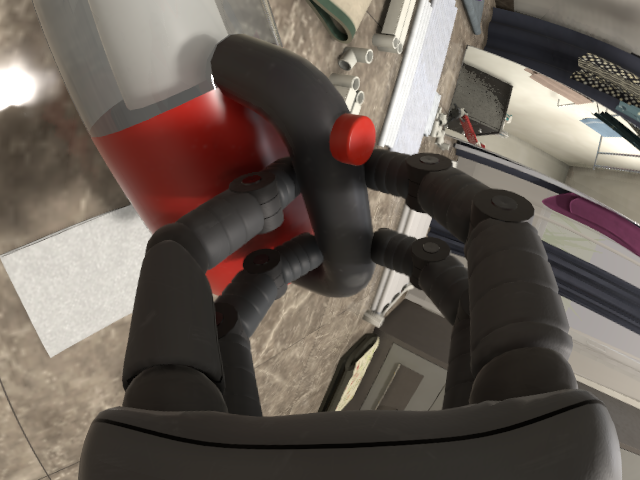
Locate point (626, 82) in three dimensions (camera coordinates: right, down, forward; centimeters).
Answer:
(109.4, -56.2, 69.9)

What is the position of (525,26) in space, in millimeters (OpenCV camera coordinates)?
(995, -1033, 1124)

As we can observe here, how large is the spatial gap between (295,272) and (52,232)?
0.727 feet

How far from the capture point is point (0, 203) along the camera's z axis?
157mm

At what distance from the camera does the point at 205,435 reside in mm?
34

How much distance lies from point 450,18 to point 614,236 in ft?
3.600

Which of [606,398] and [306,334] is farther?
[606,398]

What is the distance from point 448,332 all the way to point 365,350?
54.7 centimetres

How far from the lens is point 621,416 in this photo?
3.169 feet

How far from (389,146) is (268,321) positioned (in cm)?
44.7

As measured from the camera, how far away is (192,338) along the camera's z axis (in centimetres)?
5.4

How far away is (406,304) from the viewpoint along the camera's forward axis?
5.529 ft

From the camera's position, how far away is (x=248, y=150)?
0.409 ft

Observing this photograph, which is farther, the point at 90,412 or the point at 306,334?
the point at 306,334

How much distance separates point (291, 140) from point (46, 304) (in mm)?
274

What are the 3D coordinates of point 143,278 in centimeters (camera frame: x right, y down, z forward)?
(-4.0, 0.9, 6.7)

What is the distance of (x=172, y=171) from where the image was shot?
0.116 metres

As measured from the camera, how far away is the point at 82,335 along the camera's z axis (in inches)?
9.98

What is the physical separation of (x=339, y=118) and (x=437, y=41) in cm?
81.2

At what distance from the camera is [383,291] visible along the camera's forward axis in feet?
3.627

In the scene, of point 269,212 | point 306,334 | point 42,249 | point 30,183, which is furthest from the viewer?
point 306,334

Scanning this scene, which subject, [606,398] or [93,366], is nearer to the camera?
[93,366]

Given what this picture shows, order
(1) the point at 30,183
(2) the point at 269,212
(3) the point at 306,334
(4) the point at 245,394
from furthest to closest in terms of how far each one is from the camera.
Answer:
(3) the point at 306,334, (1) the point at 30,183, (2) the point at 269,212, (4) the point at 245,394
